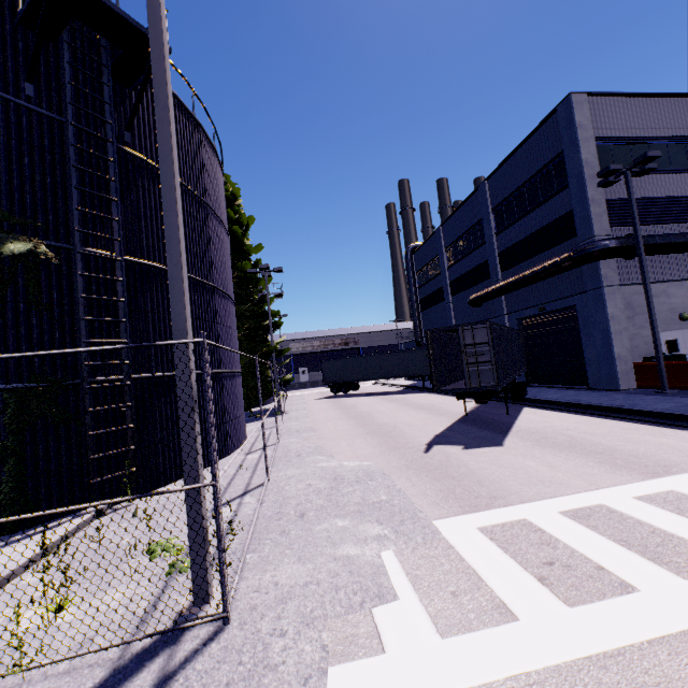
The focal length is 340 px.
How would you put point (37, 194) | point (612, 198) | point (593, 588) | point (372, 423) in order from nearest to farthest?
1. point (593, 588)
2. point (37, 194)
3. point (372, 423)
4. point (612, 198)

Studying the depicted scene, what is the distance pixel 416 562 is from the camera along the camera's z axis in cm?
462

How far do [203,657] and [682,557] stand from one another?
5471mm

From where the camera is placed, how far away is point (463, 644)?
3.23 metres

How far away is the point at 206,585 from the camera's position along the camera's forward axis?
12.9 ft

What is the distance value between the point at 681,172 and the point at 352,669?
1034 inches

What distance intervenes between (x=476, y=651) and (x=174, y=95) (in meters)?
15.3

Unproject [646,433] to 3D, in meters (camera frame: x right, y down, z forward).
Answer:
(8.25, 2.45, 9.38)

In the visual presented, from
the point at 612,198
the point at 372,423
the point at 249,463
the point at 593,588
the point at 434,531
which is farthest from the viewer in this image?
the point at 612,198

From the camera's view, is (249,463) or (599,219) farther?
(599,219)

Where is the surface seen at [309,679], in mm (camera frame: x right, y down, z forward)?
(-305, 2937, 3008)

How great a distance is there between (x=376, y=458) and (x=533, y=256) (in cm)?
1805

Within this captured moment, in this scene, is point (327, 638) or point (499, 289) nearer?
point (327, 638)

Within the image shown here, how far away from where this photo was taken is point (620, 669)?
2.82 meters

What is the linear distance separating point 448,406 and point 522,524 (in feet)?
44.2

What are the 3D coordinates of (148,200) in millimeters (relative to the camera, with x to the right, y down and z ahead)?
(-5583, -4107, 9844)

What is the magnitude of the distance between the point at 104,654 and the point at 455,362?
14284 millimetres

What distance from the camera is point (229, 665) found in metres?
3.17

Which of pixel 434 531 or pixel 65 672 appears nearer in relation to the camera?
pixel 65 672

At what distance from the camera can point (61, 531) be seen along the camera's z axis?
20.9 ft

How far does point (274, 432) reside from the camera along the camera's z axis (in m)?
15.8

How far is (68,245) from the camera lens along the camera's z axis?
7.91 metres

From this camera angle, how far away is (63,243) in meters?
7.87
